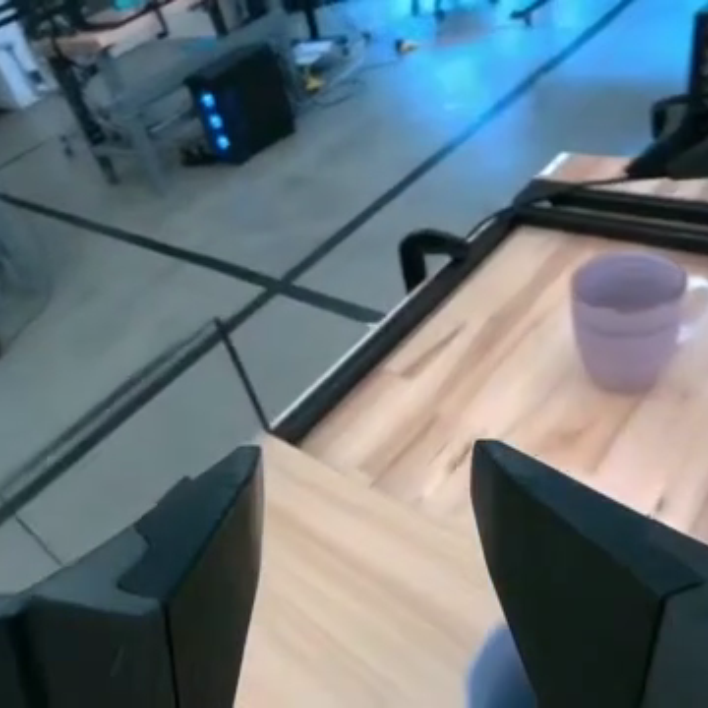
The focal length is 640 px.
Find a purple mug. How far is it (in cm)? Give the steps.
Location: (634, 288)
Edges: (596, 384), (660, 255)
Size in the image = sqrt((660 - 596)**2 + (384 - 255)**2) = 144 px
Real size ~ 12.2 cm
Depth = focal length * real size / size in the image = 640 * 12.2 / 144 = 54.2 cm
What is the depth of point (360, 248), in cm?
256.9
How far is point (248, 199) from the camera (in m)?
3.206
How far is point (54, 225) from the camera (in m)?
3.638
